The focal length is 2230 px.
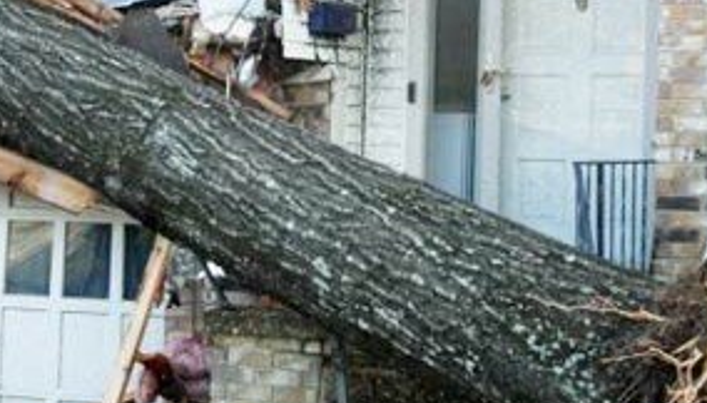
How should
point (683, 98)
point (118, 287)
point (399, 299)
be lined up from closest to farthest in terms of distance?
1. point (399, 299)
2. point (683, 98)
3. point (118, 287)

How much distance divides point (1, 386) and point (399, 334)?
541cm

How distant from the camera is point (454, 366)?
27.1 feet

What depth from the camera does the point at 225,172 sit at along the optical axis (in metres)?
8.95

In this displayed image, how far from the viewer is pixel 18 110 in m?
9.70

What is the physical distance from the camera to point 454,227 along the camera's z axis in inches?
335

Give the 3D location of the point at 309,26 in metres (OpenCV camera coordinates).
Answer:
(-0.22, -0.90, 11.49)

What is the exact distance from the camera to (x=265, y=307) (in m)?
10.9

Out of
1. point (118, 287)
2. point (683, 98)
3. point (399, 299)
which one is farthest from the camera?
point (118, 287)

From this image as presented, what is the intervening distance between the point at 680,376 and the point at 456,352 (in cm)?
215

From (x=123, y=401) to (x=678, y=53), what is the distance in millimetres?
3576

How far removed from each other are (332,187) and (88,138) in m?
1.23

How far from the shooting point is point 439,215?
28.2 ft

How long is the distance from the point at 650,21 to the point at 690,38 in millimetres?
1307

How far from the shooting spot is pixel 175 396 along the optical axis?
12033mm

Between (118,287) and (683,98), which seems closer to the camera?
(683,98)

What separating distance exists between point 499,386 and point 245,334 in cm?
313

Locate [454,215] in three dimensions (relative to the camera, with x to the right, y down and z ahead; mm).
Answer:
(389, 53, 8606)

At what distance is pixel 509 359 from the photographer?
26.0 feet

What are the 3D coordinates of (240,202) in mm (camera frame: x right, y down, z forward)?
(-450, 5, 8859)

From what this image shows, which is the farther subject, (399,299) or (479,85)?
(479,85)

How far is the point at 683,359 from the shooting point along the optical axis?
20.6ft
